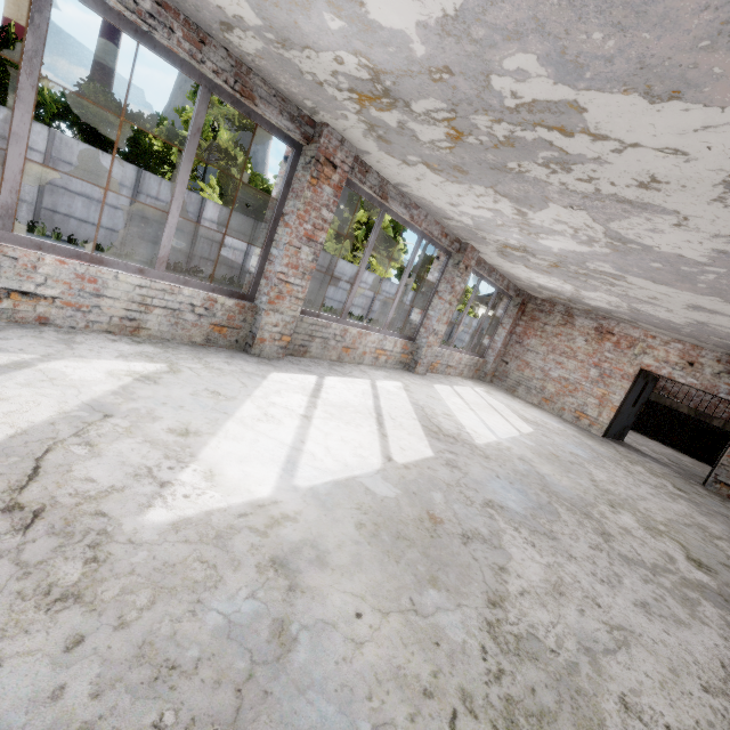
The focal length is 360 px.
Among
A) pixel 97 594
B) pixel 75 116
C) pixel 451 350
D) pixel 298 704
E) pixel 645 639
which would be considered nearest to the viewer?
pixel 298 704

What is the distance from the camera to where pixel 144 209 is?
16266 millimetres

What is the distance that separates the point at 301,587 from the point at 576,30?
3.31 meters

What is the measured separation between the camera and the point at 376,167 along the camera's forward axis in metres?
5.51

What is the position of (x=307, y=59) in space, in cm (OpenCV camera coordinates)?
(-53, -279, 334)

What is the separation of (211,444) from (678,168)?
413cm

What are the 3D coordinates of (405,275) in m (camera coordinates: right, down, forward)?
(0.83, -1.83, 7.47)

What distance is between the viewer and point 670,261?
466 centimetres

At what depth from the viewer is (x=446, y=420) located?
593 cm

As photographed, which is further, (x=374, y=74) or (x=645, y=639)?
(x=374, y=74)

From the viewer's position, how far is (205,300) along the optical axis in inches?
183

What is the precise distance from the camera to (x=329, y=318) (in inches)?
254

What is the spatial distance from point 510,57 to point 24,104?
381 centimetres

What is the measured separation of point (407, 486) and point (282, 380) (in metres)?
2.24

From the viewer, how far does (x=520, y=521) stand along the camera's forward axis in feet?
11.5

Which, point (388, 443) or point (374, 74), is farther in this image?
point (388, 443)

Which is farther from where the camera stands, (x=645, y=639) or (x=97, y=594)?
(x=645, y=639)

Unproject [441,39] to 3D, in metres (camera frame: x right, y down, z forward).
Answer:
(0.51, -2.17, 2.44)

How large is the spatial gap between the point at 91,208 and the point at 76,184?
0.92 m

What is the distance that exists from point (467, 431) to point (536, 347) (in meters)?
7.44

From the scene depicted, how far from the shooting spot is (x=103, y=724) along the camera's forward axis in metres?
1.13

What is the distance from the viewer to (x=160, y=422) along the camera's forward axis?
2789 mm

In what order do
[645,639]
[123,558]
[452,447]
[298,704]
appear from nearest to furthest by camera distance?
1. [298,704]
2. [123,558]
3. [645,639]
4. [452,447]
